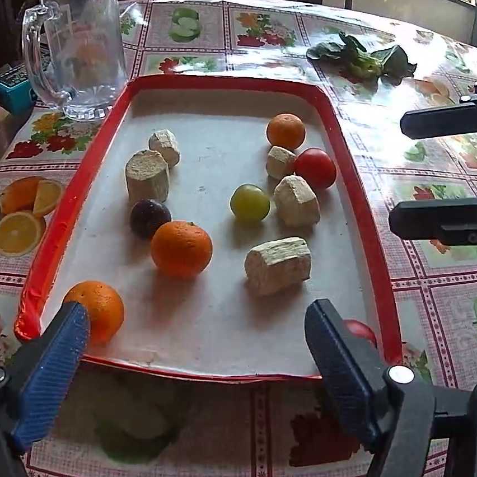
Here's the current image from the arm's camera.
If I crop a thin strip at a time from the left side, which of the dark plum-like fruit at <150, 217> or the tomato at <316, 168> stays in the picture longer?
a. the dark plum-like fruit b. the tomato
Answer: b.
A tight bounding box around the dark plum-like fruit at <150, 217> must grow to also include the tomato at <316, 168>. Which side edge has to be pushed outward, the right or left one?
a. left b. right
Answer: b.
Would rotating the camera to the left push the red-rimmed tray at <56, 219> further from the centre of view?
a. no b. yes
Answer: a.
